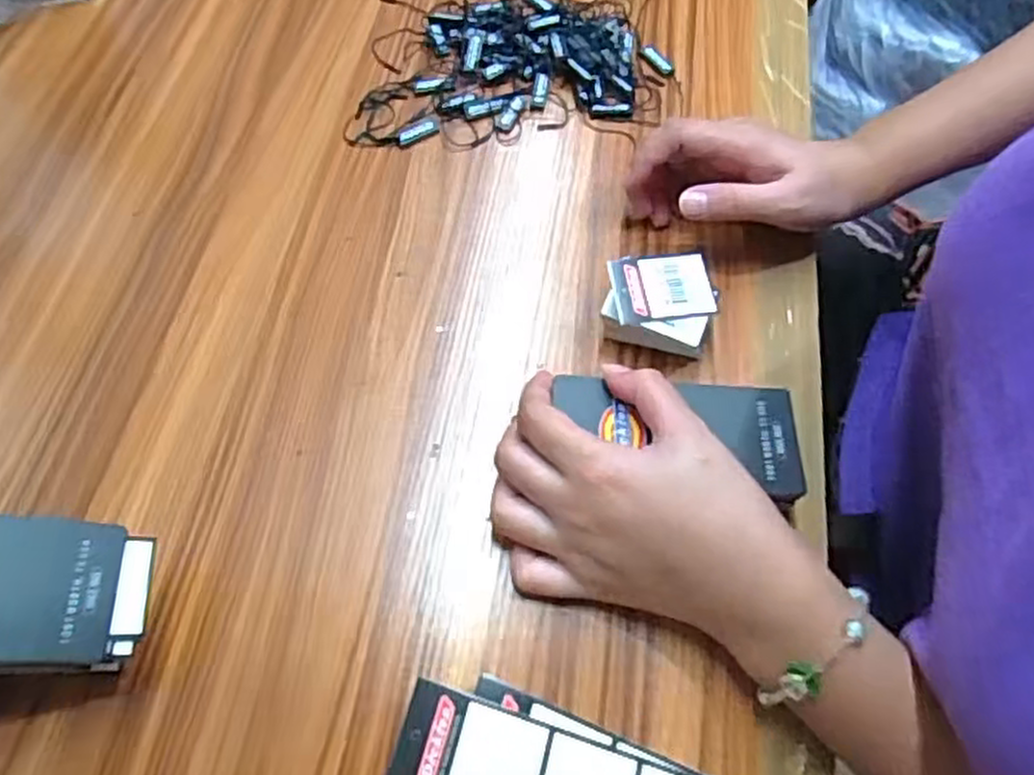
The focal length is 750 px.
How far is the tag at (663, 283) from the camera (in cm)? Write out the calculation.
Edges: (612, 292), (712, 284)
Real span ≈ 5.1 cm
Span in the image = √((712 − 612)² + (292 − 284)²) = 100 px
Depth = focal length × real span ÷ span in the image = 750 × 5.1 ÷ 100 = 38.2 cm
